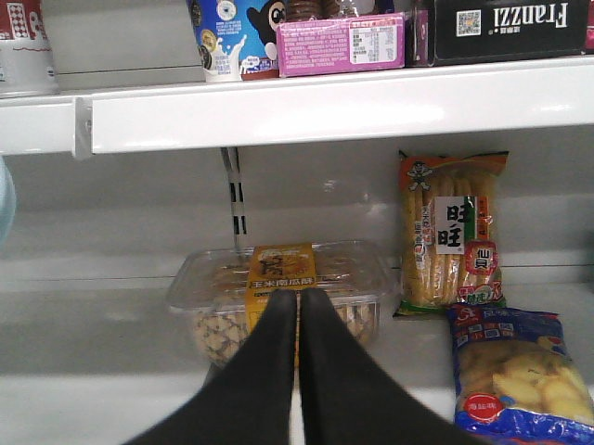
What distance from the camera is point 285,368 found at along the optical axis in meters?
0.079

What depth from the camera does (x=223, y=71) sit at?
0.361 metres

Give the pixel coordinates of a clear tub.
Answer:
[279, 288]

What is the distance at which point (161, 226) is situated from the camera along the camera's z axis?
2.204 feet

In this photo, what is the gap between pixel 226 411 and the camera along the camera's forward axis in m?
0.065

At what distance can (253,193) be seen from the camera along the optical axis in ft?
2.104

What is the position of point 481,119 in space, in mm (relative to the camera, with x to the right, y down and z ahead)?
(90, -43, 224)

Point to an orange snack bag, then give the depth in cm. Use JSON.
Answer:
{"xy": [452, 232], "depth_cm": 56.4}

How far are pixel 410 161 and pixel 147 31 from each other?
1.241ft

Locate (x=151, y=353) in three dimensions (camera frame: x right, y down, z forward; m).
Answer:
(-0.171, 0.176, 0.546)

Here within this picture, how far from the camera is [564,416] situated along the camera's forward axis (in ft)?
1.171

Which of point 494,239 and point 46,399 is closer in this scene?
point 46,399

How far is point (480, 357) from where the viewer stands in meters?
0.438

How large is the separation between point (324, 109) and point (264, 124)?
32 millimetres

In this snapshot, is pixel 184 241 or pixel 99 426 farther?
pixel 184 241

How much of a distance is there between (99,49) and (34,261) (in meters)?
0.341

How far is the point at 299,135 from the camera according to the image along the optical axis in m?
0.232

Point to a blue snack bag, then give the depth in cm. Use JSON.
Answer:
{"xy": [514, 372], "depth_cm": 40.9}

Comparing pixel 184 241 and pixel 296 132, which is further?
pixel 184 241

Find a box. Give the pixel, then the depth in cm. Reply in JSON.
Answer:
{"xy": [505, 27], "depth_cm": 25.0}

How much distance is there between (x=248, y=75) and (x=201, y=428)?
0.330 m
